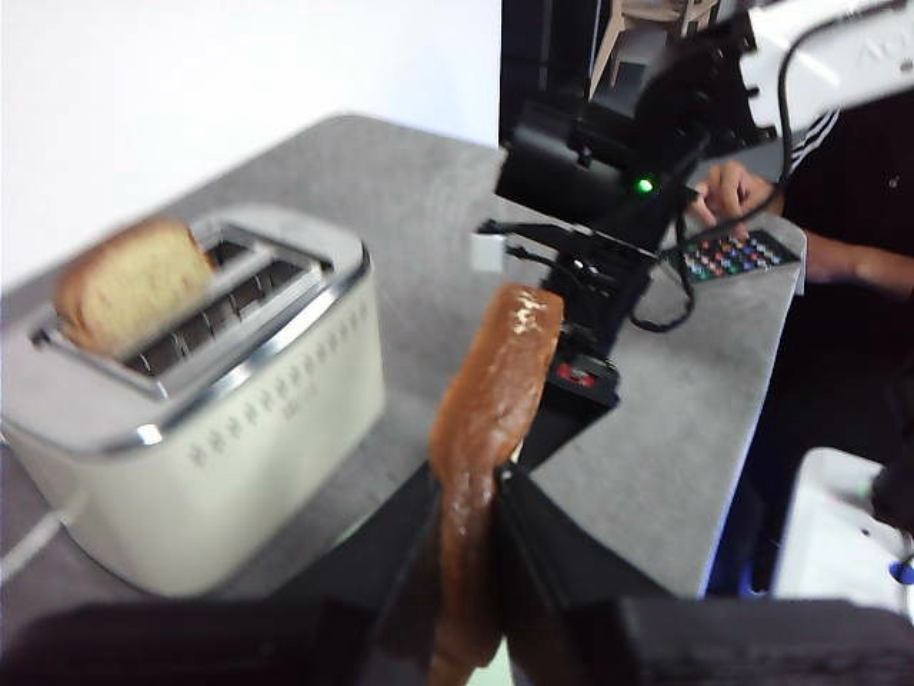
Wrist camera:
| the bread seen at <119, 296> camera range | 41 cm |
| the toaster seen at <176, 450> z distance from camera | 36 cm |
